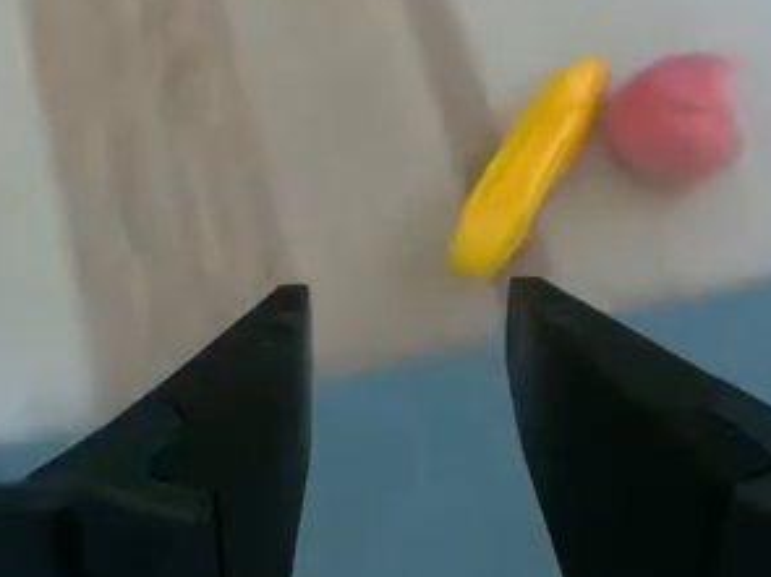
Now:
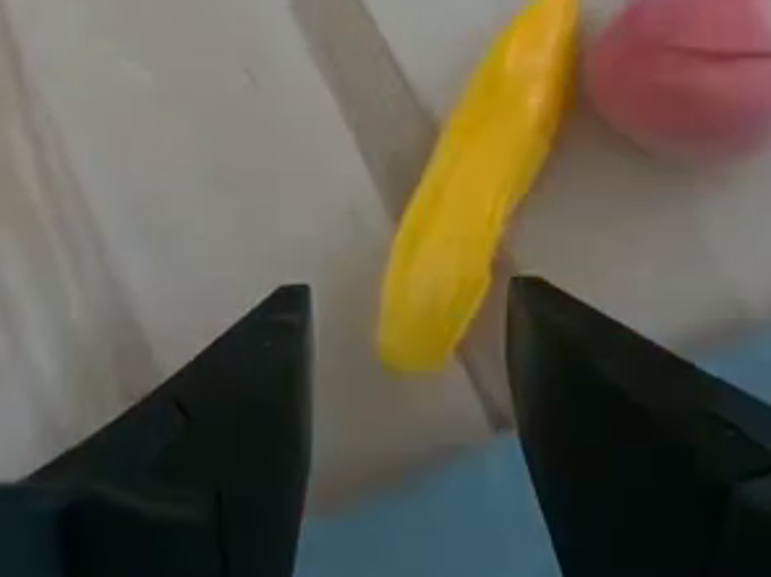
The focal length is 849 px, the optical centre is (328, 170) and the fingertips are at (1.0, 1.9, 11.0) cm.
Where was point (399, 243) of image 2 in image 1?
[470, 205]
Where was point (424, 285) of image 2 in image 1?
[482, 232]
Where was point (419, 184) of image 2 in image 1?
[485, 171]
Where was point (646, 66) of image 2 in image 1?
[641, 119]
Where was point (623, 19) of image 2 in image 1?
[630, 86]
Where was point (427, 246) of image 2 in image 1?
[485, 210]
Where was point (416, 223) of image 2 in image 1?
[481, 195]
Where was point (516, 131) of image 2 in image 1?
[559, 142]
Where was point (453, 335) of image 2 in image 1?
[498, 264]
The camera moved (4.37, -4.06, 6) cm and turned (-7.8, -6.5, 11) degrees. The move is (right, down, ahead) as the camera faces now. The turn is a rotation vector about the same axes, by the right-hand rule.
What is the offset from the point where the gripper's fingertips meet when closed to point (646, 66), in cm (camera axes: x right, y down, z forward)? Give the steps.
In image 1: (641, 119)
Lens distortion: small
Without the rotation = (641, 119) rotated by (7.8, 6.5, -11) degrees = (736, -77)
Disparity in y = -77 - 66 = -143 px
Pixels from centre = -77 - 170 = -247 px
Depth = (focal length * move down - pixels from centre * move ahead) / disparity = (849 * (-4.06) - (-247) * 6) / (-143) = (-3446.94 - (-1482)) / (-143) = -1964.94 / (-143) = 13.7 cm
Right of the camera = (x - centre x) * depth / focal length = (646 - 328) * 13.7 / 849 = 5.1 cm
Down from the camera = (y - centre y) * depth / focal length = (66 - 170) * 13.7 / 849 = -1.7 cm
From the fingertips = (right, down, depth) - fingertips = (5.1, -1.7, 13.7) - (1.0, 1.9, 11.0) = (4.1, -3.6, 2.7) cm
Is that point where the fingertips would close? no
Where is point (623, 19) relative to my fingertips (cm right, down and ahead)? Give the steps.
In image 1: (630, 86)
Lens distortion: small
Without the rotation = (630, 86) rotated by (7.8, 6.5, -11) degrees = (718, -110)
Disparity in y = -110 - 19 = -129 px
Pixels from centre = -110 - 170 = -280 px
Depth = (focal length * move down - pixels from centre * move ahead) / disparity = (849 * (-4.06) - (-280) * 6) / (-129) = (-3446.94 - (-1680)) / (-129) = -1766.94 / (-129) = 13.7 cm
Right of the camera = (x - centre x) * depth / focal length = (623 - 328) * 13.7 / 849 = 4.8 cm
Down from the camera = (y - centre y) * depth / focal length = (19 - 170) * 13.7 / 849 = -2.4 cm
From the fingertips = (right, down, depth) - fingertips = (4.8, -2.4, 13.7) - (1.0, 1.9, 11.0) = (3.8, -4.3, 2.7) cm
Is that point where the fingertips would close? no
